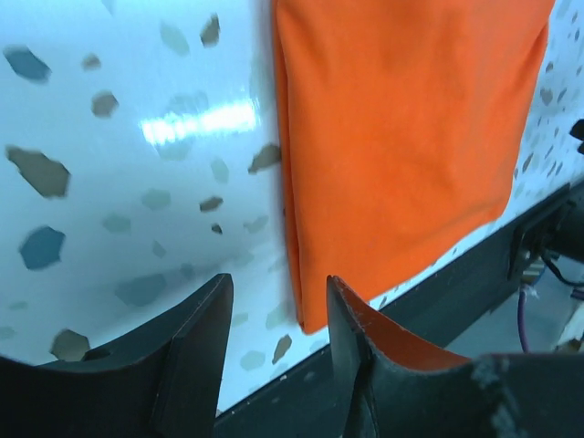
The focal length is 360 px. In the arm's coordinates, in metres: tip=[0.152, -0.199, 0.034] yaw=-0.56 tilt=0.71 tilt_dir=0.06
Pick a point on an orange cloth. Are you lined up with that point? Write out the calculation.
Orange cloth: pixel (404, 95)
Where the gripper would land if it went straight down: (245, 251)
Offset right in the picture ≈ 0.082 m
Offset up in the picture ≈ 0.068 m
Picture right, in the arm's axes = (cos(yaw), sin(yaw)) = (cos(-0.56), sin(-0.56)) = (0.847, -0.531)
Picture up, in the arm's axes = (-sin(yaw), cos(yaw)) = (0.531, 0.847)
Move = offset right * picture right + offset up * picture up = 0.082 * (0.847, -0.531) + 0.068 * (0.531, 0.847) = (0.106, 0.014) m
Goal = tip + move = (0.152, -0.199) + (0.106, 0.014) = (0.258, -0.185) m
Distance to move = sqrt(0.106^2 + 0.014^2) = 0.107 m
Lined up (within 0.02 m)? 0.107 >= 0.02, so no
